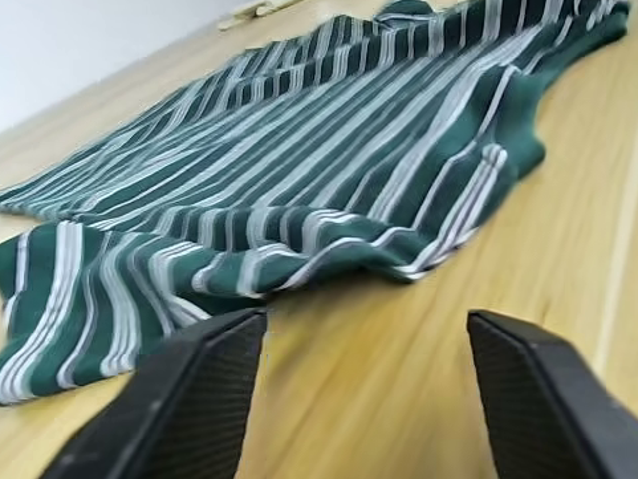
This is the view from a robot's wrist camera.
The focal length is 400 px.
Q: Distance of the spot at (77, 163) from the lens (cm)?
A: 40.7 centimeters
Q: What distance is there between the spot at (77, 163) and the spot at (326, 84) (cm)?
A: 24.6 centimeters
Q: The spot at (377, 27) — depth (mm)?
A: 359 millimeters
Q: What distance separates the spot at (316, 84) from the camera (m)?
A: 0.362 meters
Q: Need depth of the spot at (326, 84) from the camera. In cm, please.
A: 35.2 centimeters
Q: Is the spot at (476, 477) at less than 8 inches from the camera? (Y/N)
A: Y
